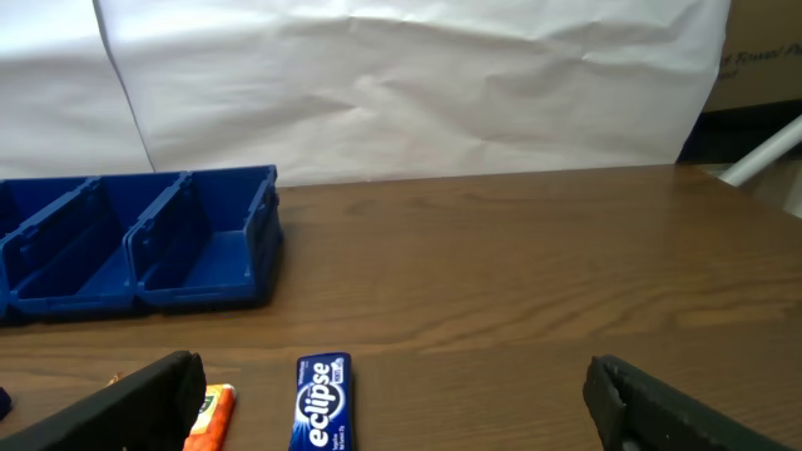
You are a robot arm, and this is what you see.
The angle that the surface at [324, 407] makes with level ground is 2 deg.
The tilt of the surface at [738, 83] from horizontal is 87 deg.
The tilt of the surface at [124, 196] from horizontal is 89 deg.
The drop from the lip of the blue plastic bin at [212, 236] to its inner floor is 7.9cm.
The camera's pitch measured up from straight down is 61 deg.
